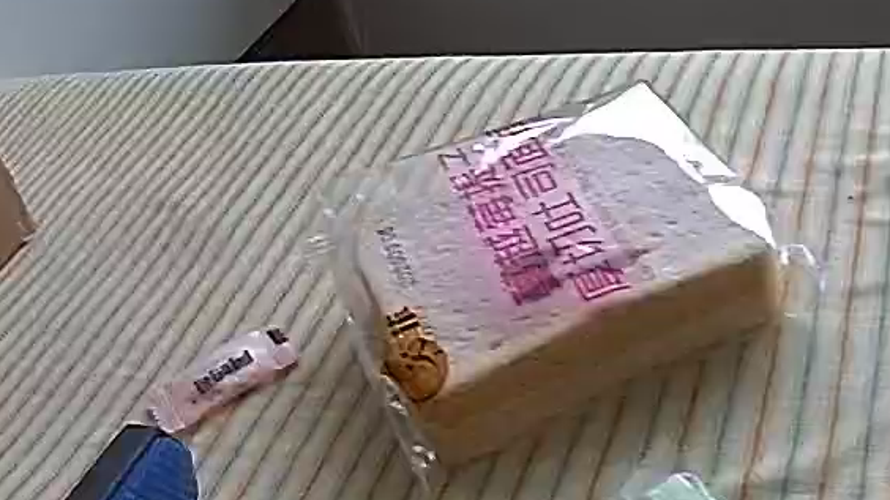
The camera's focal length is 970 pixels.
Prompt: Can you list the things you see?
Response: Bagged sliced bread, a small pink wrapped packet, a blue-and-black object, a brown object at the left edge, and a pale green item at the bottom edge.

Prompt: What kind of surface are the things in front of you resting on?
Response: They are resting on a pale fabric surface with thin coloured stripes.

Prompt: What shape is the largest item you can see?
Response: It is a thick, squarish block with slightly rounded corners.

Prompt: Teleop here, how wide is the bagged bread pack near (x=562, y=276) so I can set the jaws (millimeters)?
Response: Roughly 112 millimeters

